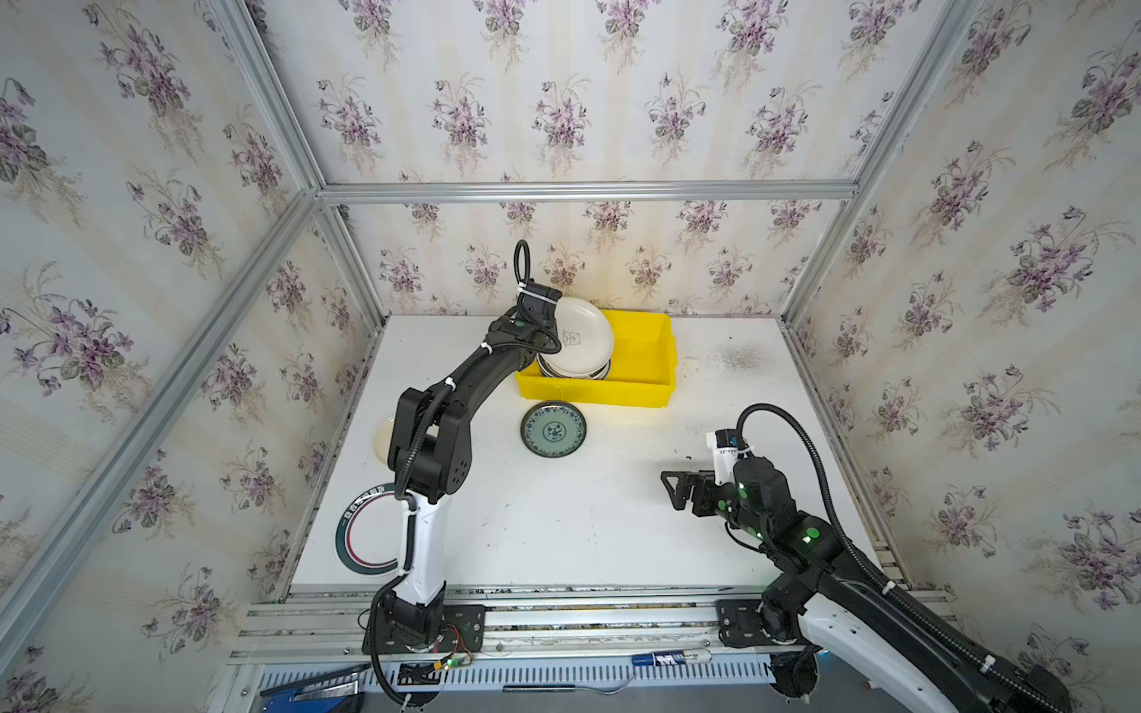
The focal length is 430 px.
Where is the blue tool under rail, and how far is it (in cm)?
(298, 697), 66.1 cm
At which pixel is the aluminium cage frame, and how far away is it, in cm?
(320, 196), 94.3 cm
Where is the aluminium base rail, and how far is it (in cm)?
(542, 636), 73.8 cm
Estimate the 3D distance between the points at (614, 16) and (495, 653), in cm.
113.5
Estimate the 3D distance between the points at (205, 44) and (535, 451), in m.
0.905
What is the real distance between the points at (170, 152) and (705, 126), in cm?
93.5
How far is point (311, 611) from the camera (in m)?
0.765
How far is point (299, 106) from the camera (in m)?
0.900
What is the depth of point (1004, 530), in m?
0.694
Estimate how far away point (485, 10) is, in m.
0.785
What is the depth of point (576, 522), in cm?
86.7
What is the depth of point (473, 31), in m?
0.807
